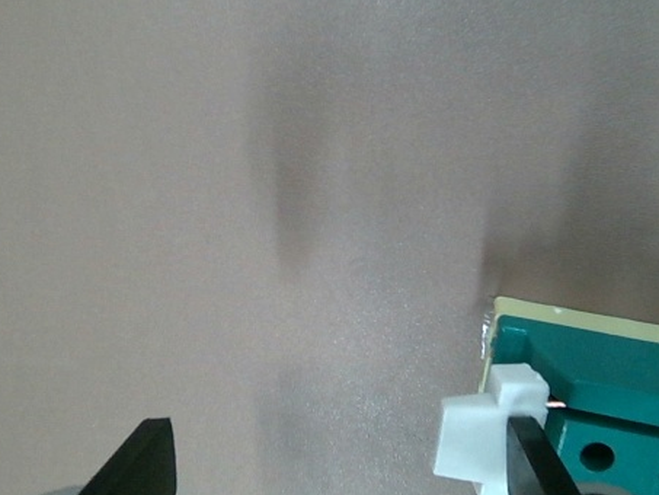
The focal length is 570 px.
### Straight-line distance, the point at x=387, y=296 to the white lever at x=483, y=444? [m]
about 0.063 metres

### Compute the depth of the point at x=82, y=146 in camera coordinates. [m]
about 0.212 metres

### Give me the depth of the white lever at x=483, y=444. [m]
about 0.147 metres

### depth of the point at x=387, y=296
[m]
about 0.196 metres

